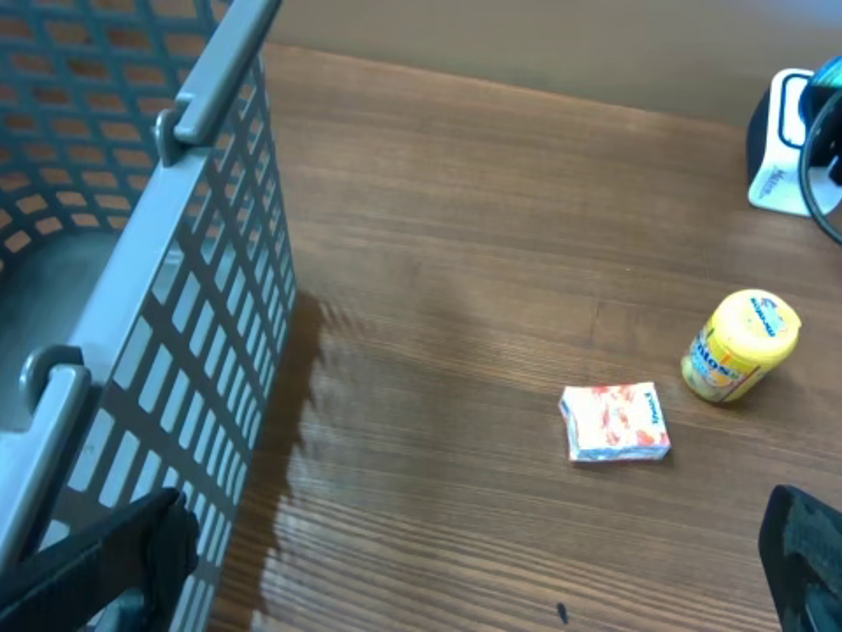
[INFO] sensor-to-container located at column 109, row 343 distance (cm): 16
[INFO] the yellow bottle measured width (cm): 5
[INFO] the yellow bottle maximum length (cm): 10
